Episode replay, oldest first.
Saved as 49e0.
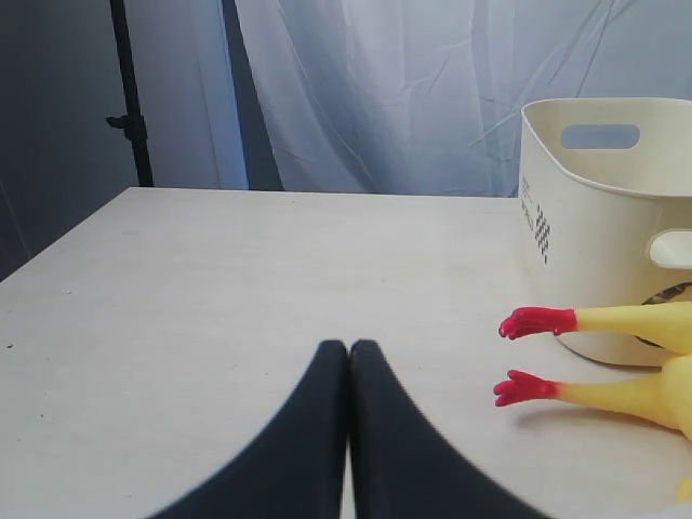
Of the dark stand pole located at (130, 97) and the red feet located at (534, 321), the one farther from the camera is the dark stand pole.
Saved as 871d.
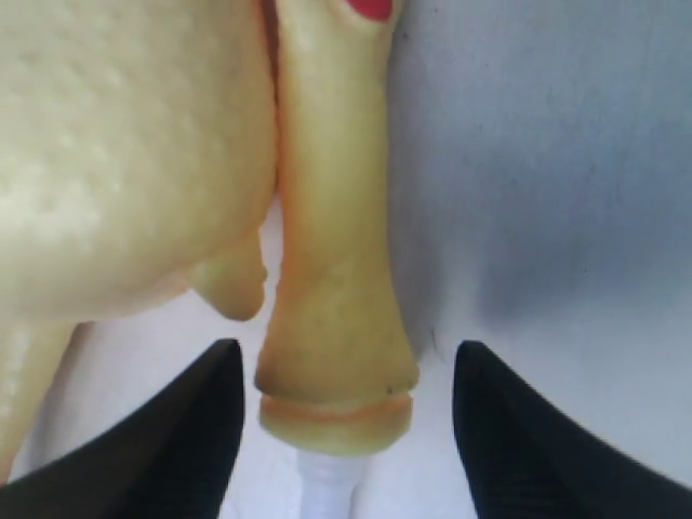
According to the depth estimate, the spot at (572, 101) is 15 cm from the camera.
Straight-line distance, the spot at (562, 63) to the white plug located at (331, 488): 13 cm.
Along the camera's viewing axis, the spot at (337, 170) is 12 cm out.
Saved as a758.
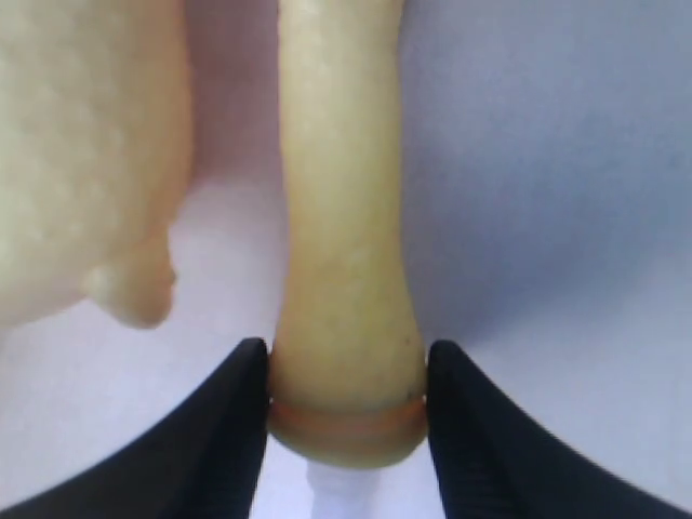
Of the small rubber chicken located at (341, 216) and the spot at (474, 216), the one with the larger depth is the spot at (474, 216).
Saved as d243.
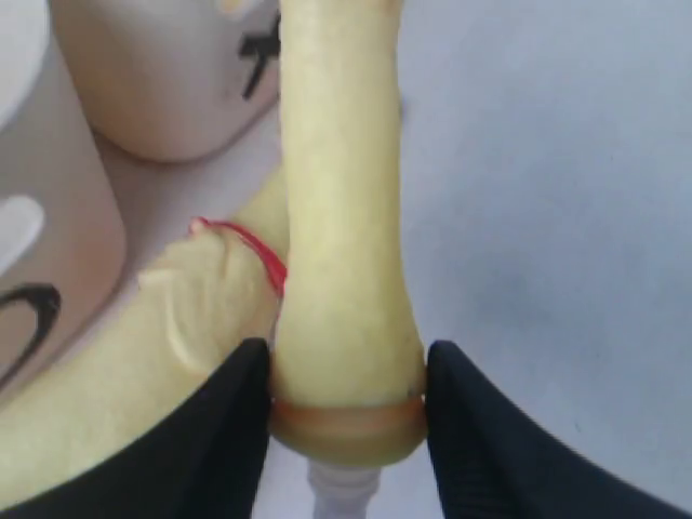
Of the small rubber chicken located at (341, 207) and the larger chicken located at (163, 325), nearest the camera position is the small rubber chicken.
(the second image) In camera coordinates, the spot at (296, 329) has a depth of 12 cm.
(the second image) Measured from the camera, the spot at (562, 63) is 15 cm away.
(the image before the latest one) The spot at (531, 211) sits 14 cm from the camera.
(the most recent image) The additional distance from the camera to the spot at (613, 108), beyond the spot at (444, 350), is 27 cm.
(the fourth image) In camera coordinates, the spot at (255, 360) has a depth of 10 cm.
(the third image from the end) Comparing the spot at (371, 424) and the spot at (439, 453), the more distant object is the spot at (439, 453).
